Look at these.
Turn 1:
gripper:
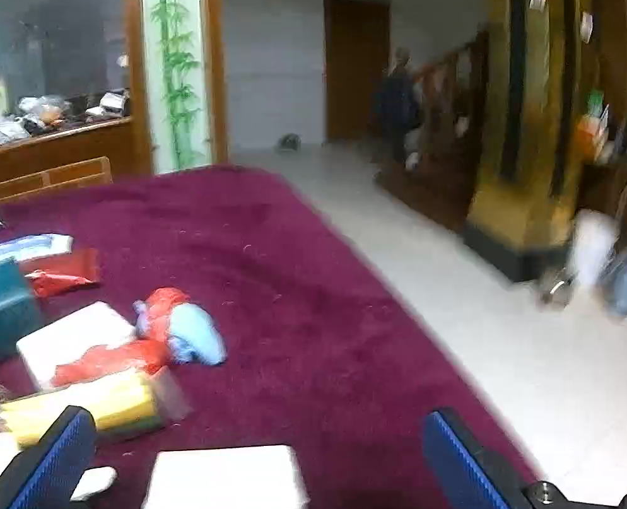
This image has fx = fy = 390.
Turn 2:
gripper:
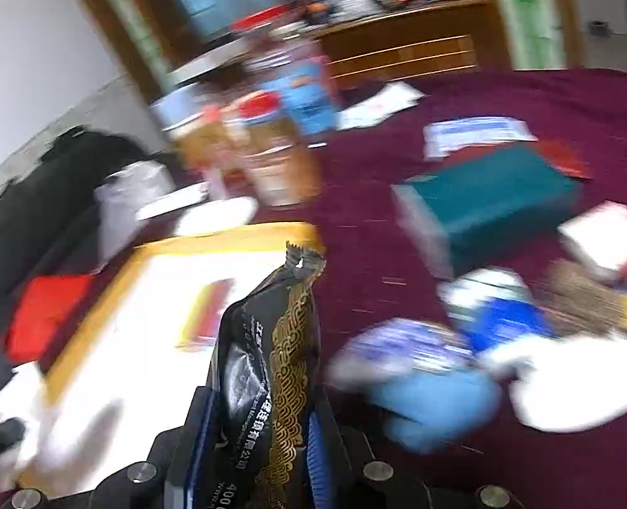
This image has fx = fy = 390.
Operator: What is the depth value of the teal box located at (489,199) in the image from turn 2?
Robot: 1 ft.
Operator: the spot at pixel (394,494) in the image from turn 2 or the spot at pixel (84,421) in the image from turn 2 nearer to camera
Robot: The spot at pixel (394,494) in the image from turn 2.
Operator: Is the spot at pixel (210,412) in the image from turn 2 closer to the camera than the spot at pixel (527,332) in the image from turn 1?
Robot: Yes.
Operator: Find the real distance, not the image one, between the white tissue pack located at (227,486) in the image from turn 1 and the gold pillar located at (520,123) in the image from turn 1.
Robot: 7 ft.
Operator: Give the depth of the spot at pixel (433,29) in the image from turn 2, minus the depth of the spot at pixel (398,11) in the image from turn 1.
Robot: -10 ft.
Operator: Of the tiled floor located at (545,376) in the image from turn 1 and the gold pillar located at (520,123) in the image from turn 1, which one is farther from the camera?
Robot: The gold pillar.
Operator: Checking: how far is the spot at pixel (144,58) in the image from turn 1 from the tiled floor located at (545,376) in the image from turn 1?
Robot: 6 ft.
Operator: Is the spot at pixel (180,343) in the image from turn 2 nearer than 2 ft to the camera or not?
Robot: Yes.
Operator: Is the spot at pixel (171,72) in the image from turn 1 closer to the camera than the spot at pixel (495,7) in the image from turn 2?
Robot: No.
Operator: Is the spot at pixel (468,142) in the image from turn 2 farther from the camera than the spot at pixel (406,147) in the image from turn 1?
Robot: No.
